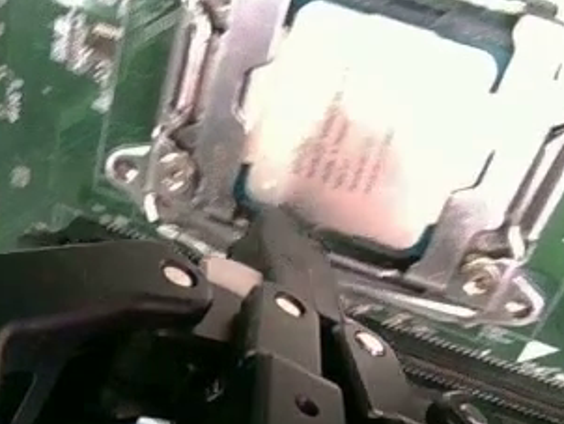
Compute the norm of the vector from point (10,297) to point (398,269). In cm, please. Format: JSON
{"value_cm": 9.8}

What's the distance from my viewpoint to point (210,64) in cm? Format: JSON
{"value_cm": 15.3}

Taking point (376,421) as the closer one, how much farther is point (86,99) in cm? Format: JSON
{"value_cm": 6.4}

